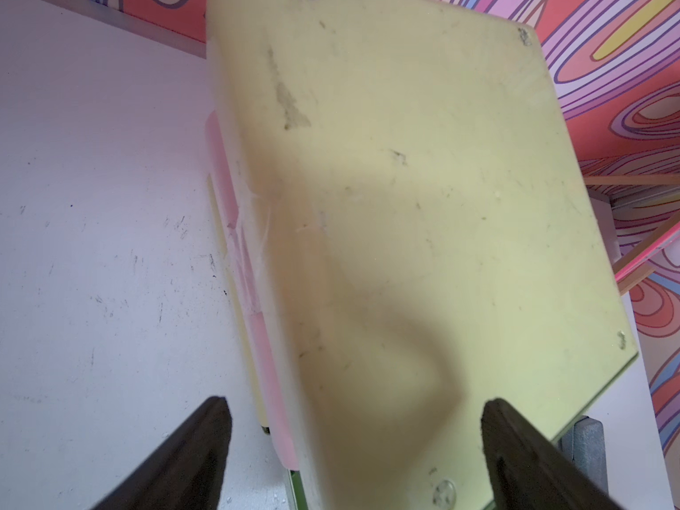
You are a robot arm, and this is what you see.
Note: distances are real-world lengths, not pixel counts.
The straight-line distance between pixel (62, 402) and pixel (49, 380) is 0.018 m.
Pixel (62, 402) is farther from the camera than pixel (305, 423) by 0.148 m.
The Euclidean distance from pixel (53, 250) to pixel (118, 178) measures 0.072 m.
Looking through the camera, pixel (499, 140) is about 0.138 m away.
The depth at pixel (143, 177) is 0.287 m.
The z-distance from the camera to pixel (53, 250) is 0.253 m.
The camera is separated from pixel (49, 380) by 0.238 m.
